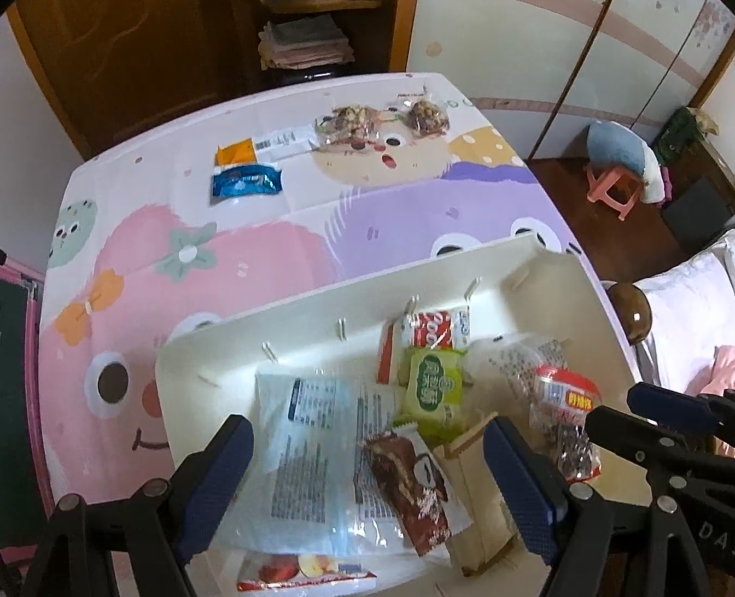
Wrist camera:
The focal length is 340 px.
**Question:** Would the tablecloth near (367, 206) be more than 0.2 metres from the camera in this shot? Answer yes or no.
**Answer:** Yes

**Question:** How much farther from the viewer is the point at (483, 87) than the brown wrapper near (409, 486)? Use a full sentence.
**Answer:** From the camera, the point at (483, 87) is more distant than the brown wrapper near (409, 486) by 0.78 metres.

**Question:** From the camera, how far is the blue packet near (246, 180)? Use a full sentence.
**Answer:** In this image, the depth of the blue packet near (246, 180) is roughly 0.33 metres.

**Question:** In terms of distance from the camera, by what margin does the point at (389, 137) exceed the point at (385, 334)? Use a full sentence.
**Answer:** The range offset of the point at (389, 137) beyond the point at (385, 334) is 0.12 metres.

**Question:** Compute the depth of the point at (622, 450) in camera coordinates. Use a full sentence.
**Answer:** The z-distance from the camera to the point at (622, 450) is 0.10 metres.

